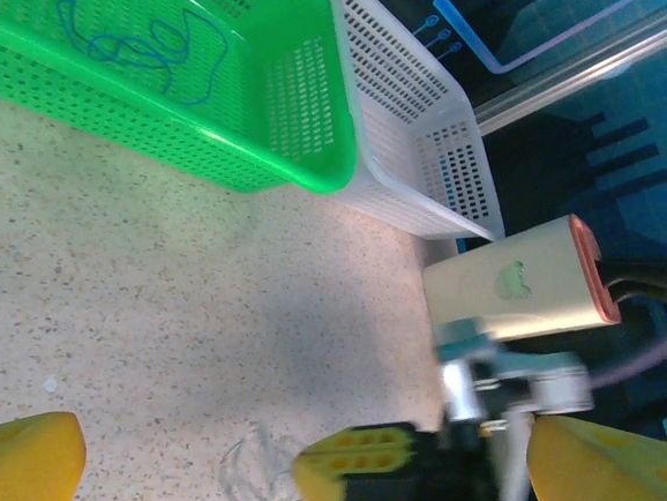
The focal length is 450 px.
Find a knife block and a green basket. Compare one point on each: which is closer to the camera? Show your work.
Knife block: at (532, 283), depth ≈ 53.6 cm
Green basket: at (224, 89), depth ≈ 43.9 cm
Depths: 43.9 < 53.6
Closer: green basket
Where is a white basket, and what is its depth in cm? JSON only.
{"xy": [421, 179], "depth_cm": 71.5}
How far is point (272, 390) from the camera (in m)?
0.383
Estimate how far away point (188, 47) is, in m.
0.418
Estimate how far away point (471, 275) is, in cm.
59.2
